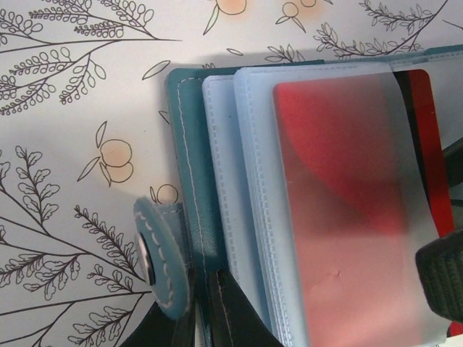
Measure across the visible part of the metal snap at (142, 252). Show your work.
Actual size ≈ 1.6 cm
Opposite edges: (137, 234), (151, 285)
Size in the image = √((151 − 137)² + (285 − 234)²) = 53 px
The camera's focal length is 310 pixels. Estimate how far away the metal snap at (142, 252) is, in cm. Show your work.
Distance = focal length × actual size / size in the image = 310 × 1.6 / 53 = 9.4 cm
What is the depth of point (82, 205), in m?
0.093
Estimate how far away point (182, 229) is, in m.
0.098
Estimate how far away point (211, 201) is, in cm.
9.5
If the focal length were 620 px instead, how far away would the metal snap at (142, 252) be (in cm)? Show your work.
Distance = focal length × actual size / size in the image = 620 × 1.6 / 53 = 18.7 cm
